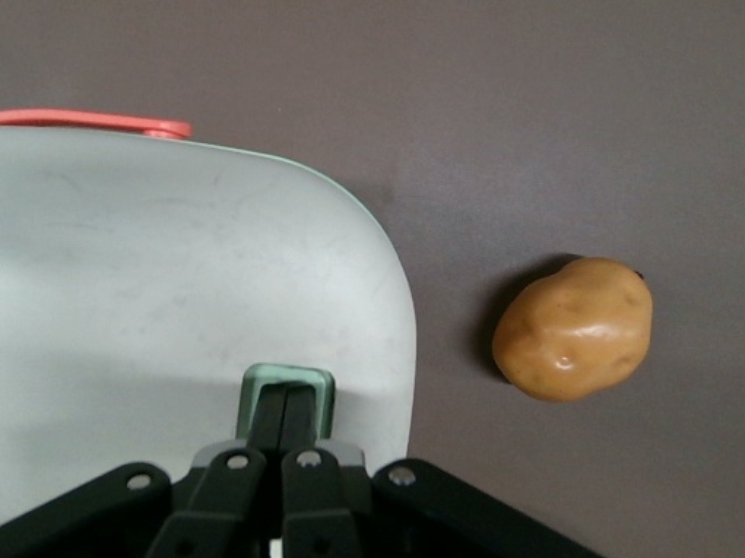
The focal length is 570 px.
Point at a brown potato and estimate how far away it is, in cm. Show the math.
Location: (571, 338)
Edge pixels: (503, 372), (649, 293)
Size in pixels = sqrt((649 - 503)^2 + (372 - 293)^2) = 166 px
Real size ≈ 8.9 cm
Depth = focal length * real size / size in pixels = 570 * 8.9 / 166 = 30.6 cm
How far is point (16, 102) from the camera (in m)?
0.34
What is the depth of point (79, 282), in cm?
15.6
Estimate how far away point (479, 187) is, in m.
0.34
